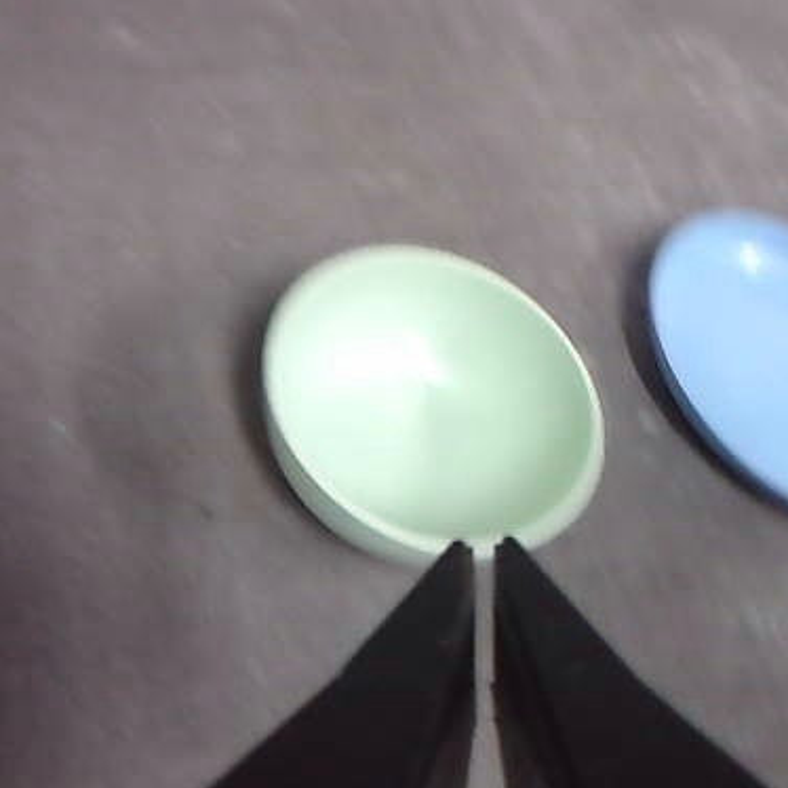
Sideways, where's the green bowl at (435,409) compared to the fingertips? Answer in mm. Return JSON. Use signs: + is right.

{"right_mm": -23}

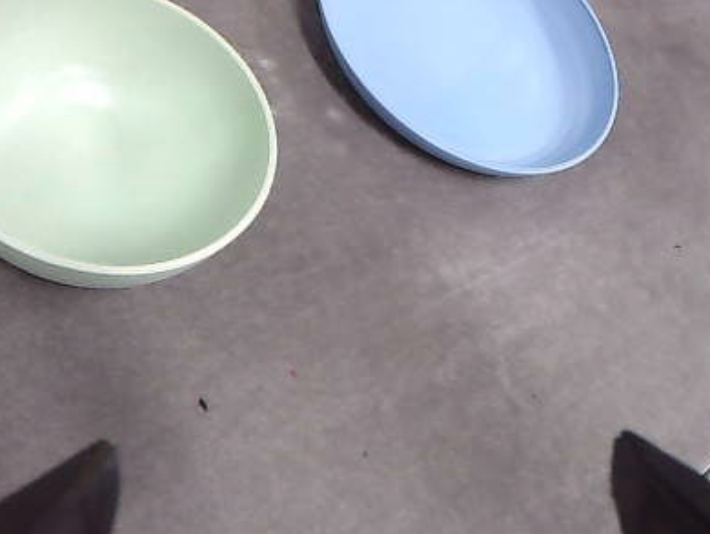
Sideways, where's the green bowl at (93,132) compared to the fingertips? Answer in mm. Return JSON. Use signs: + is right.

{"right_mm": -122}

